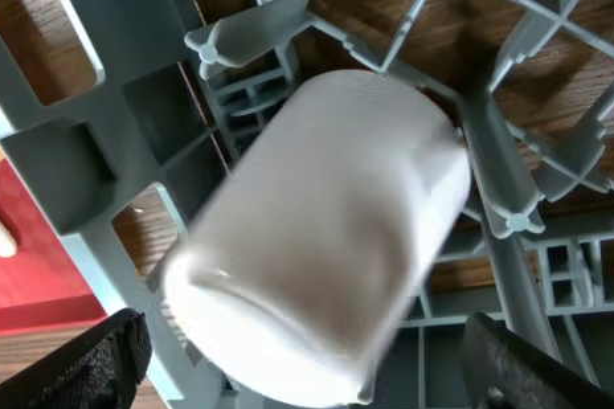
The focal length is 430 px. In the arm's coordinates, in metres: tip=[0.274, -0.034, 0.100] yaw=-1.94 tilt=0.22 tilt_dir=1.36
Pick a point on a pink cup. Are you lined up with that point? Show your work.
Pink cup: pixel (318, 228)
Where the gripper would land: (299, 331)
Offset right in the picture ~ 0.000 m
Offset up in the picture ~ 0.016 m
Picture right, in the arm's axes = (cos(yaw), sin(yaw)) = (cos(-1.94), sin(-1.94)) = (-0.361, -0.933)
Picture up, in the arm's axes = (-sin(yaw), cos(yaw)) = (0.933, -0.361)
Move = offset right * picture right + offset up * picture up = 0.000 * (-0.361, -0.933) + 0.016 * (0.933, -0.361) = (0.015, -0.006) m
Goal = tip + move = (0.274, -0.034) + (0.015, -0.006) = (0.289, -0.040) m
Length of the move = sqrt(0.015**2 + (-0.006)**2) = 0.016 m
Lined up (within 0.02 m)? 0.016 < 0.02, so yes
